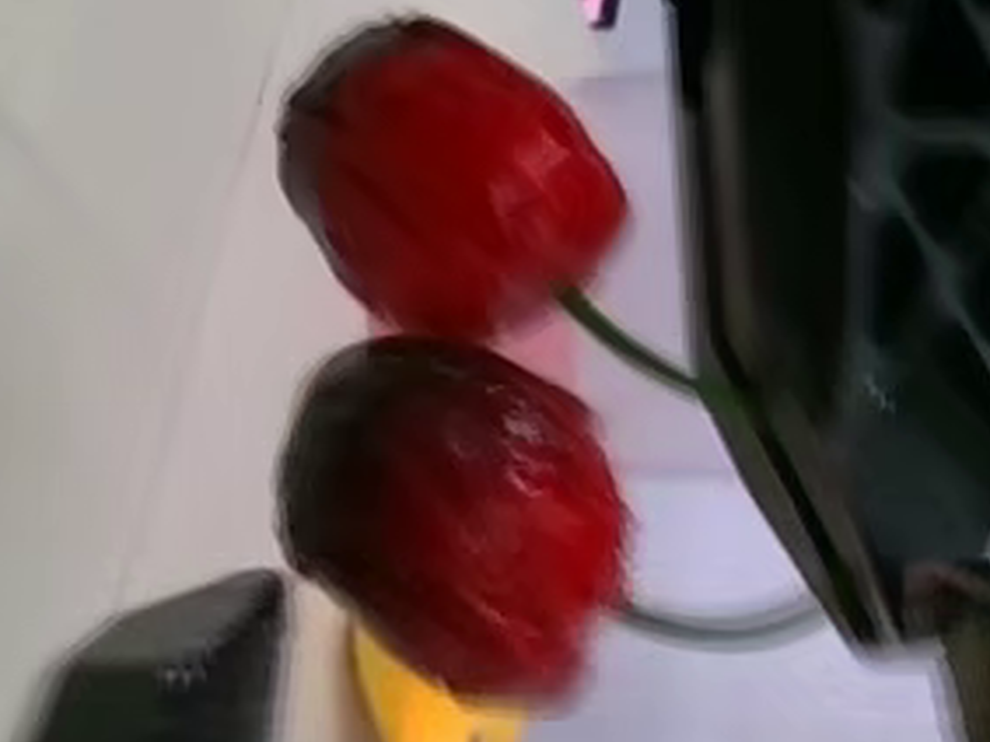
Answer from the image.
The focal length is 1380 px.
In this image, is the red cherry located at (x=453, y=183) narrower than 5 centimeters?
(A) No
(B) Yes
(B) Yes
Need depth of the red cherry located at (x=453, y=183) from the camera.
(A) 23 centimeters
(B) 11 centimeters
(B) 11 centimeters
